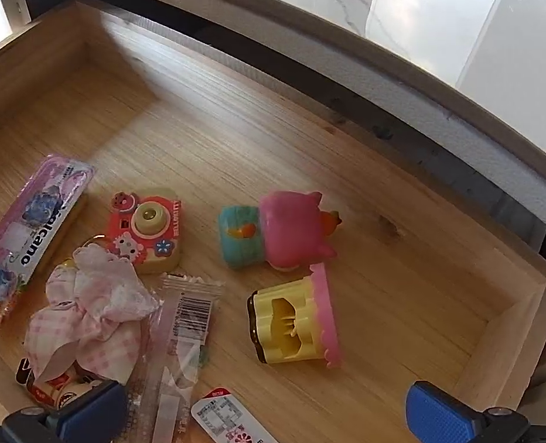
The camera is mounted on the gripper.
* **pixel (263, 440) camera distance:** 18.4 cm
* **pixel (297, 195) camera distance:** 23.6 cm
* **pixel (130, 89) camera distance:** 31.5 cm
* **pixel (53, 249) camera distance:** 22.8 cm
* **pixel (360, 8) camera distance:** 12.3 cm
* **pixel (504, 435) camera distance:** 7.1 cm
